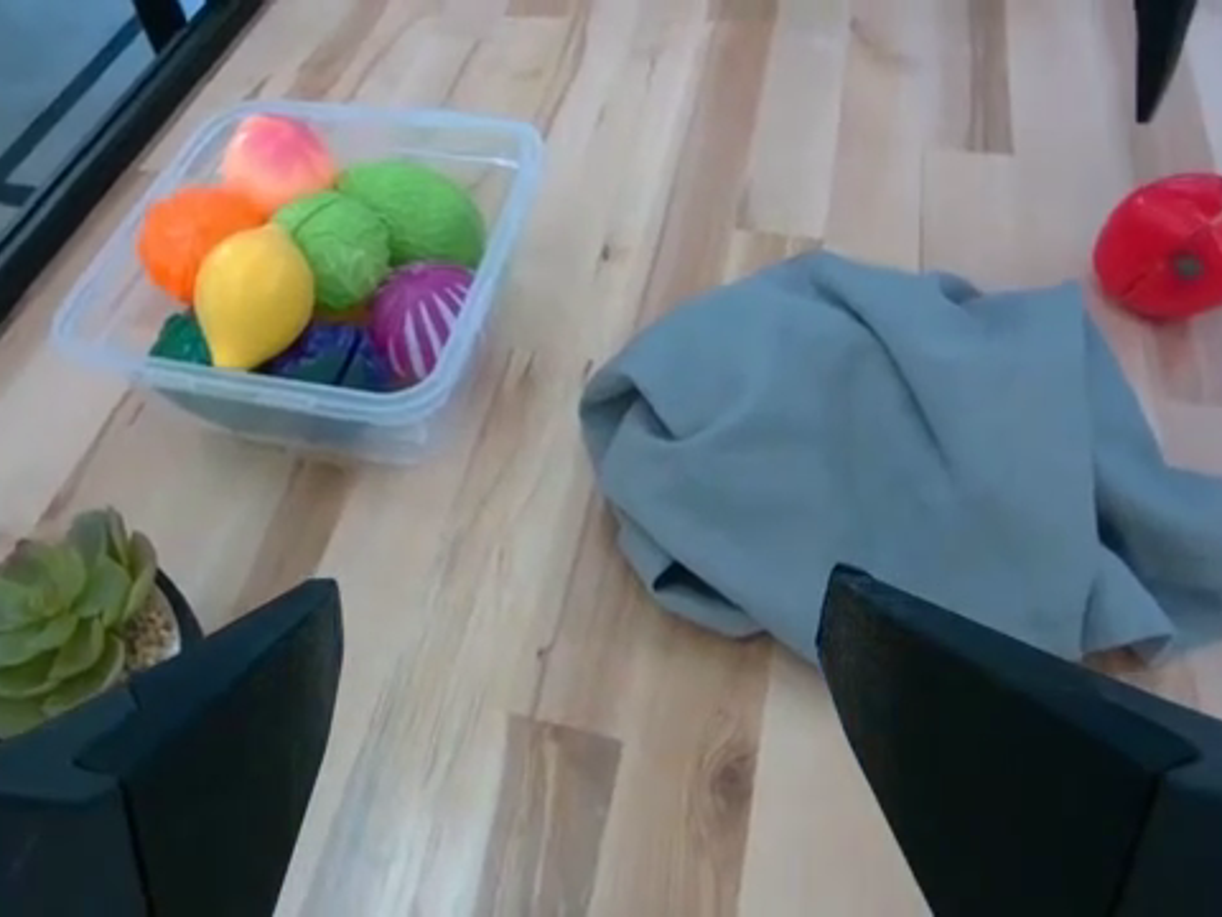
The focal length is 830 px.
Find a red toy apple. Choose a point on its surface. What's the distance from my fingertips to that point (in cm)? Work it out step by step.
Where the fingertips would meet: at (575, 611), depth ≈ 11.0 cm
Red toy apple: at (1190, 240), depth ≈ 32.1 cm
Ahead = object depth - fingertip depth = 32.1 - 11.0 = 21.1 cm
Right of the fingertips ≈ 26.2 cm
Down from the fingertips ≈ -10.8 cm
Total distance = sqrt(ahead^2 + right^2 + down^2) = sqrt(21.1^2 + 26.2^2 + (-10.8)^2) = 35.3 cm
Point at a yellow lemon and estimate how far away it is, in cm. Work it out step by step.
Pixel: (255, 284)
Edges: (232, 237), (275, 352)
Apparent size = sqrt((275 - 232)^2 + (352 - 237)^2) = 123 px
Actual size ≈ 4.5 cm
Depth = focal length * actual size / apparent size = 830 * 4.5 / 123 = 30.4 cm
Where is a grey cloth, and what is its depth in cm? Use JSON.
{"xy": [861, 416], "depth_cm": 28.9}
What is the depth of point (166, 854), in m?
0.063
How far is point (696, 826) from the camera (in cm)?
26.2
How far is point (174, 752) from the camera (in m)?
0.064
